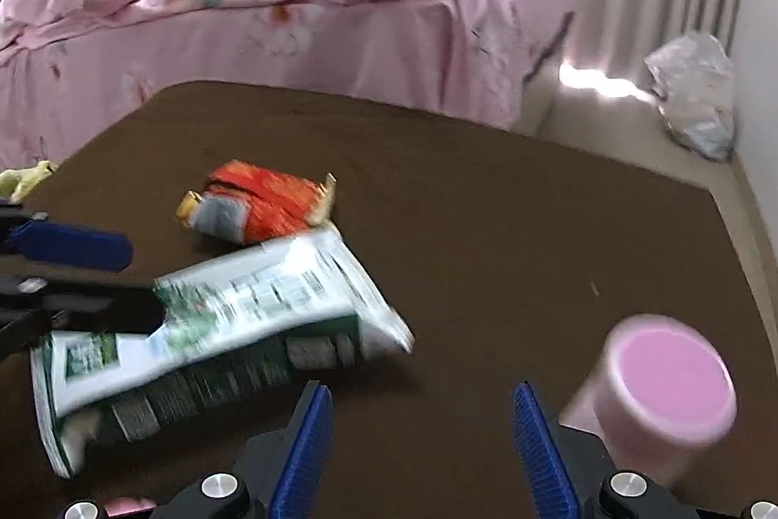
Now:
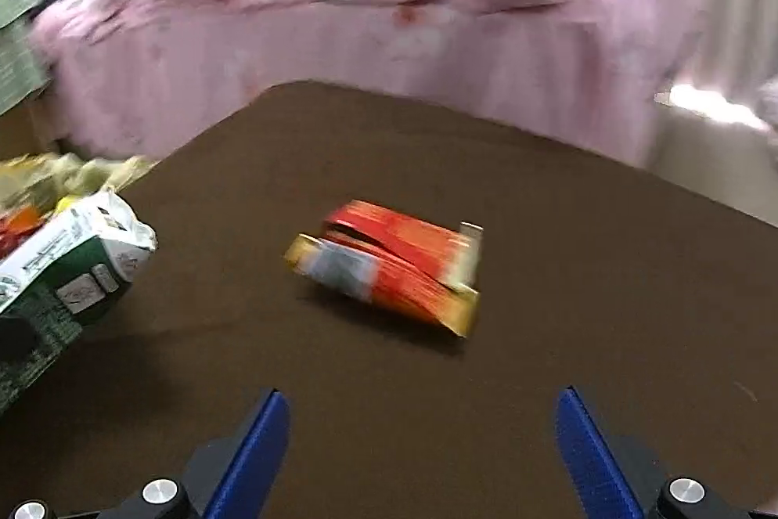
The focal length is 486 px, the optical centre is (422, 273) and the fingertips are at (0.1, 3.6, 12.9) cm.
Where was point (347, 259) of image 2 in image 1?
[224, 207]
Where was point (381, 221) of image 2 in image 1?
[254, 177]
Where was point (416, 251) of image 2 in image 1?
[284, 198]
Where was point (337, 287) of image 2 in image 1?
[217, 233]
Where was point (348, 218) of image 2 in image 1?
[226, 175]
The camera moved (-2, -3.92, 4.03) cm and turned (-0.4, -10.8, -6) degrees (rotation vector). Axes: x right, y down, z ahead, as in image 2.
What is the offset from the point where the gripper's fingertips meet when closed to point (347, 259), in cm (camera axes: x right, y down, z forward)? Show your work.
Same point in image 1: (224, 207)
Lens distortion: too large to triangulate
Estimated depth ≈ 22.2 cm
Right of the camera = (x - centre x) · depth / focal length = (347 - 422) · 22.2 / 486 = -3.4 cm
Down from the camera = (y - centre y) · depth / focal length = (259 - 273) · 22.2 / 486 = -0.6 cm
Offset = (right, down, depth) - fingertips = (-3.4, -0.6, 22.2) - (0.1, 3.6, 12.9) = (-3.5, -4.2, 9.3) cm
Would the fingertips close on that exact spot? no
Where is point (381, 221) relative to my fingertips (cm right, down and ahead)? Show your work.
Same point in image 1: (254, 177)
Lens distortion: too large to triangulate
Estimated depth ≈ 23.5 cm
Right of the camera = (x - centre x) · depth / focal length = (381 - 422) · 23.5 / 486 = -2.0 cm
Down from the camera = (y - centre y) · depth / focal length = (221 - 273) · 23.5 / 486 = -2.5 cm
Offset = (right, down, depth) - fingertips = (-2.0, -2.5, 23.5) - (0.1, 3.6, 12.9) = (-2.1, -6.1, 10.6) cm
Would the fingertips close on that exact spot? no
